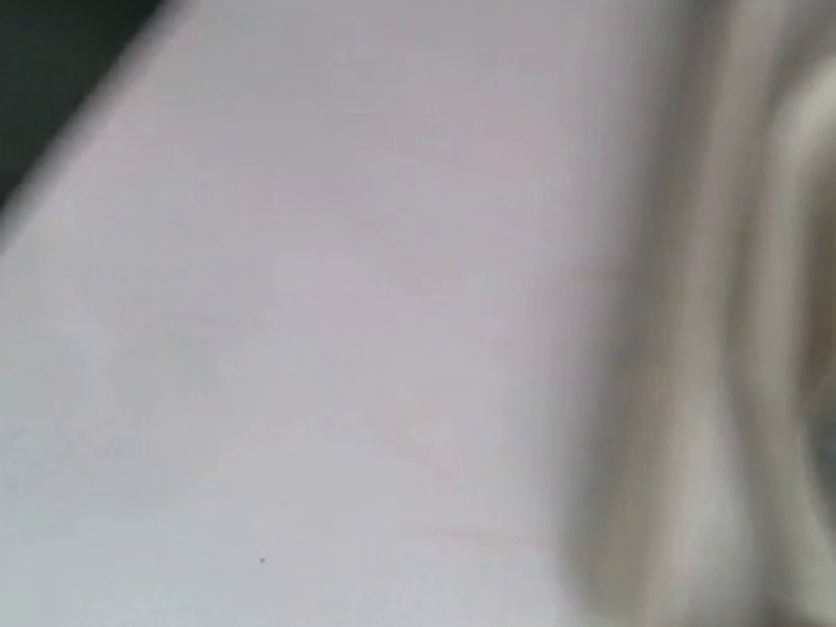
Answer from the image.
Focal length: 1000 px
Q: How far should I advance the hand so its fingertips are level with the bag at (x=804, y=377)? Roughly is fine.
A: Along where the gripper points, the separation between its tips and the bag at (x=804, y=377) is 15cm.
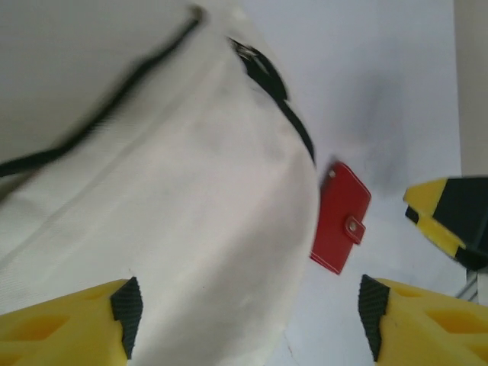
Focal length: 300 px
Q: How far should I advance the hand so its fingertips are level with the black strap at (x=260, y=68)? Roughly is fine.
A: Along where the gripper points, the separation between its tips and the black strap at (x=260, y=68) is 16cm.
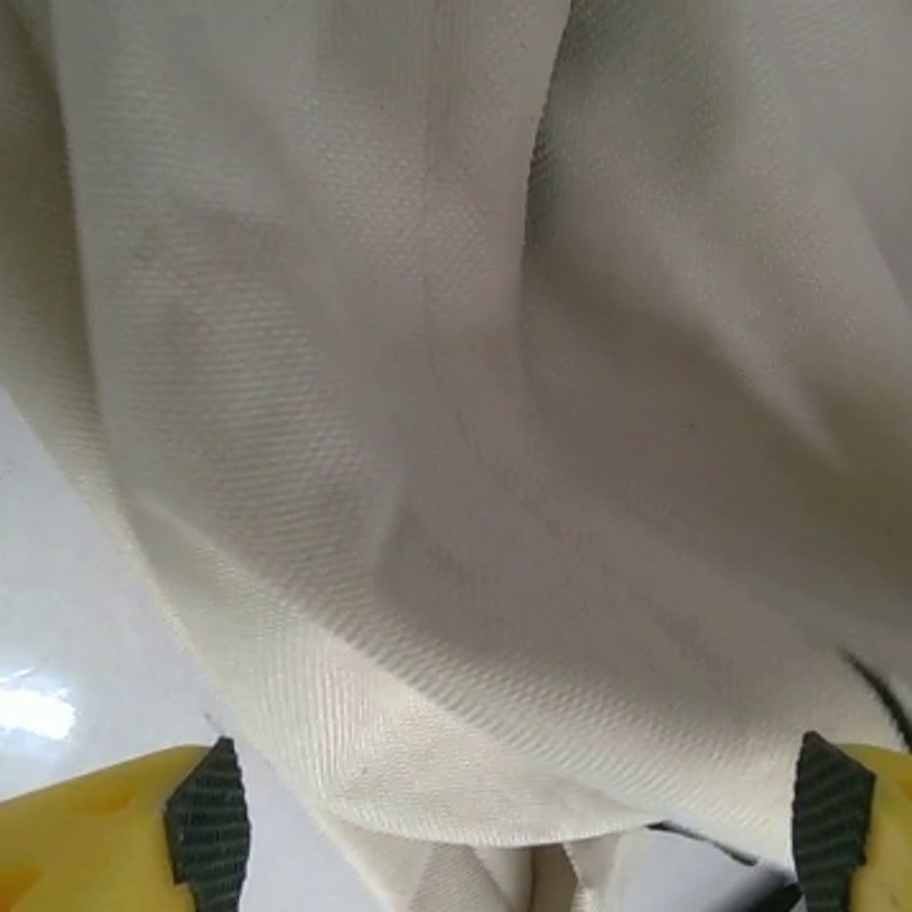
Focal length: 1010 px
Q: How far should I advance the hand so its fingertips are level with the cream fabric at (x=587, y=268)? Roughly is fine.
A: Along where the gripper points, the separation between its tips and the cream fabric at (x=587, y=268) is 10cm.
